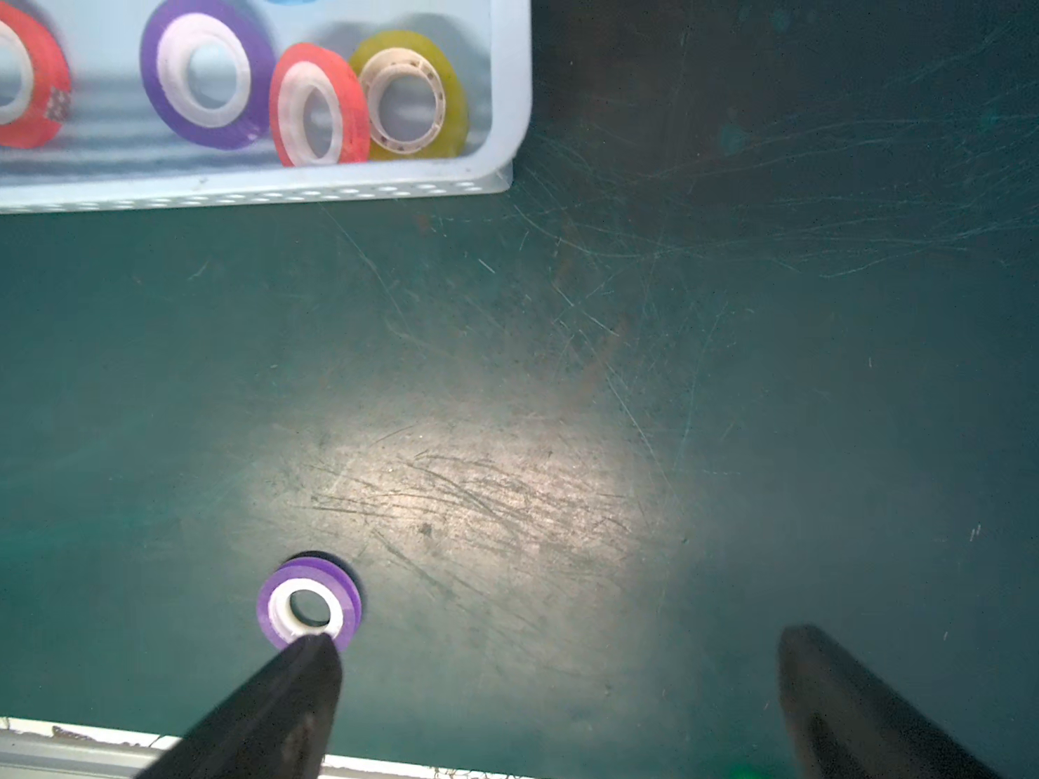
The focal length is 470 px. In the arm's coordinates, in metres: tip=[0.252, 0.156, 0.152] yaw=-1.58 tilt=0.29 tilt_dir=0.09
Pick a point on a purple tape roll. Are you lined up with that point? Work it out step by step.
Purple tape roll: pixel (168, 45)
Spot straight below the gripper: (558, 459)
Offset right in the picture ~ -0.171 m
Offset up in the picture ~ 0.171 m
Picture right, in the arm's axes = (cos(yaw), sin(yaw)) = (cos(-1.58), sin(-1.58)) = (-0.009, -1.000)
Picture up, in the arm's axes = (-sin(yaw), cos(yaw)) = (1.000, -0.009)
Move = offset right * picture right + offset up * picture up = -0.171 * (-0.009, -1.000) + 0.171 * (1.000, -0.009) = (0.173, 0.169) m
Target = tip + move = (0.252, 0.156) + (0.173, 0.169) = (0.425, 0.325) m
Distance to move = sqrt(0.173**2 + 0.169**2) = 0.242 m
Lined up (within 0.02 m)? 0.242 >= 0.02, so no
